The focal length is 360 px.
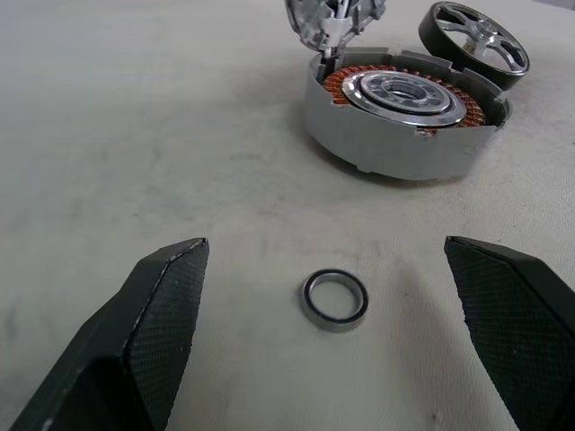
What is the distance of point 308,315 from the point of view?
0.350 ft

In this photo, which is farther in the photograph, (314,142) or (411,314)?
(314,142)

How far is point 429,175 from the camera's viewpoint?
15.5 centimetres

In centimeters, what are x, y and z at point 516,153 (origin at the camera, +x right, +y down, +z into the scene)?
(12.3, -3.6, 19.2)

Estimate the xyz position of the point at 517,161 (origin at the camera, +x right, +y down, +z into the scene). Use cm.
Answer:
(12.1, -3.1, 18.6)

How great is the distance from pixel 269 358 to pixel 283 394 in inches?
0.39

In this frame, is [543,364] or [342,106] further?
[342,106]

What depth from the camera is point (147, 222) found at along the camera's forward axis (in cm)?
12.8

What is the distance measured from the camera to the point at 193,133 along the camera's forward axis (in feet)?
0.559

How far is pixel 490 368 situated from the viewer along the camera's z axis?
0.263 ft

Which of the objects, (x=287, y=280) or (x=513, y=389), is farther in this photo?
(x=287, y=280)

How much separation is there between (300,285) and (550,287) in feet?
0.221

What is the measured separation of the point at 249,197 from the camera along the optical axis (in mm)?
144

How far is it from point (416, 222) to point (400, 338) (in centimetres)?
5.4

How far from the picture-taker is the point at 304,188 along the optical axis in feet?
0.495

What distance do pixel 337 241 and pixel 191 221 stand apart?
0.054 m

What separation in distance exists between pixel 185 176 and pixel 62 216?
4.8 cm

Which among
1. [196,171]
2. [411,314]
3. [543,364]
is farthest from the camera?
[196,171]

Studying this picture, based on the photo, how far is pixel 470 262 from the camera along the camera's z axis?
9.0 centimetres

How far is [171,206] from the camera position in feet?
0.443

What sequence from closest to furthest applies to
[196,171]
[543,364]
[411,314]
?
[543,364] → [411,314] → [196,171]

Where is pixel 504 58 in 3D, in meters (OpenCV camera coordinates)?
(0.142, -0.107, 0.232)

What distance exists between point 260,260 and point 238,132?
3.18 inches
